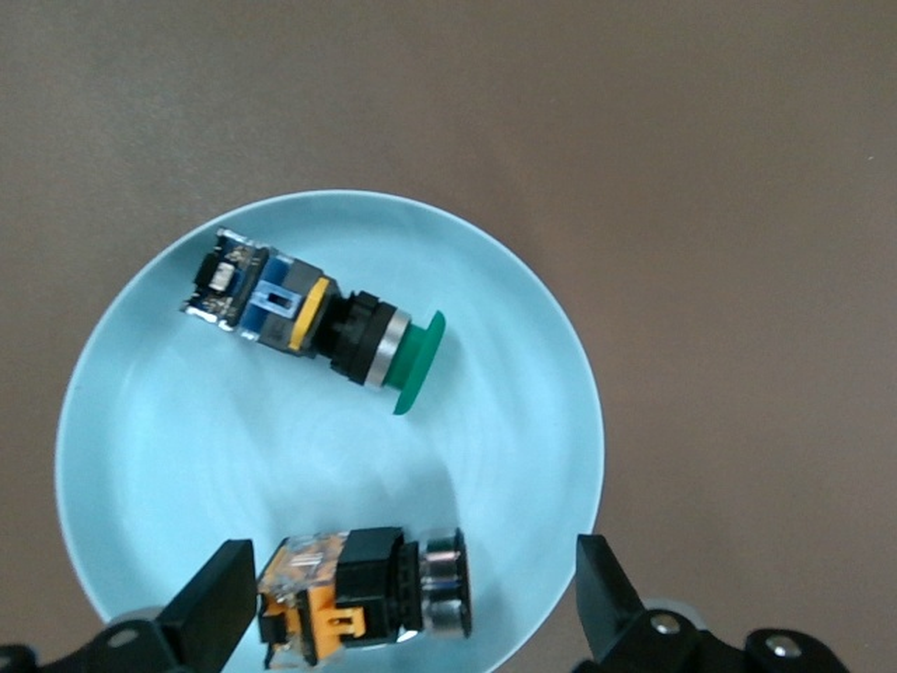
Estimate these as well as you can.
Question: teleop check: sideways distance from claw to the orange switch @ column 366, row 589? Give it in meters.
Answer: 0.017 m left

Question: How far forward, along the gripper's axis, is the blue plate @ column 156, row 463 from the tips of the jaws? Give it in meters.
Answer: 0.031 m

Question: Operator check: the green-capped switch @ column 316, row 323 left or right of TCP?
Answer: Left

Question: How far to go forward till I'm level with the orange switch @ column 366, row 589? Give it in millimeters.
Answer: 6 mm

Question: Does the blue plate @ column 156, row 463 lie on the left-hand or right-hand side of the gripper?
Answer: Left

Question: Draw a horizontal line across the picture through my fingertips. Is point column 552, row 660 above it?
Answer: No

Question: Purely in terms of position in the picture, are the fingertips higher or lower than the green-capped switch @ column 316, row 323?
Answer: Lower

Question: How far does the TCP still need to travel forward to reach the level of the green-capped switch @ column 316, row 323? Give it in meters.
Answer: 0.011 m

